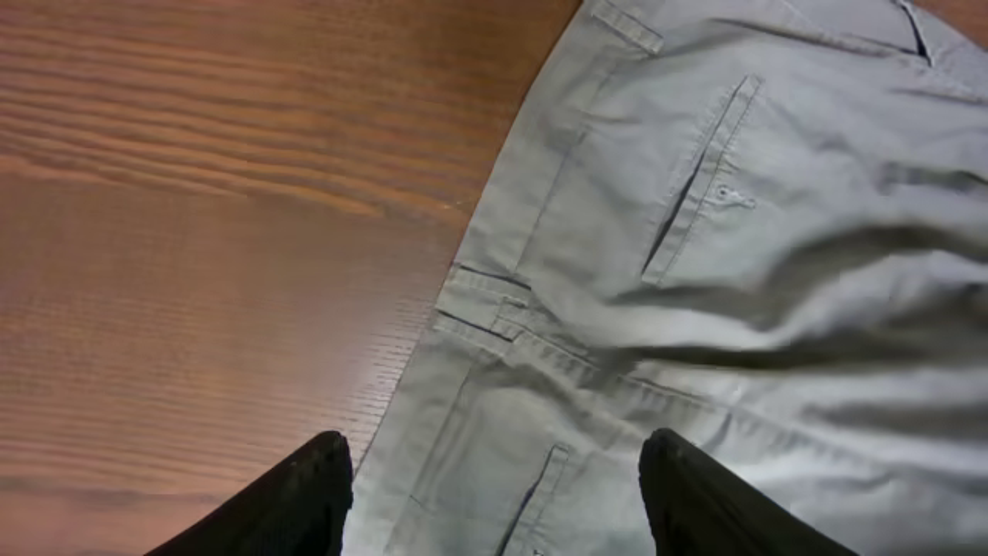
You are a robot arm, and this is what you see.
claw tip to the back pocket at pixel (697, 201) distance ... 252 mm
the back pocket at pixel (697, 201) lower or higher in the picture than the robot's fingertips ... higher
